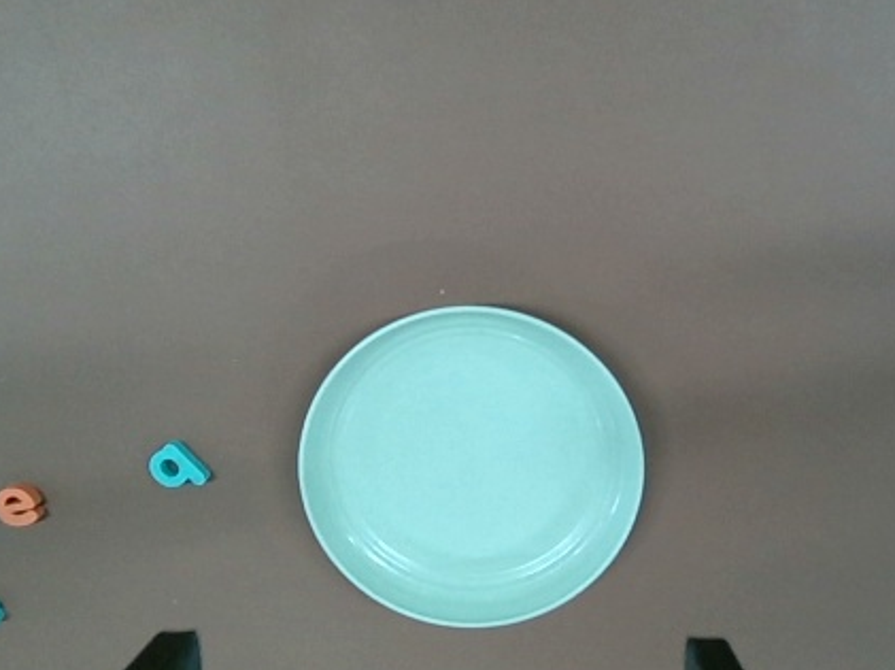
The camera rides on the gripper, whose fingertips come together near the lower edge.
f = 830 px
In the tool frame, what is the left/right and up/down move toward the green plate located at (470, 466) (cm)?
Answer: 0.6 to the left, 4.5 down
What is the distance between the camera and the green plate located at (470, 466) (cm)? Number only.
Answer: 49.5
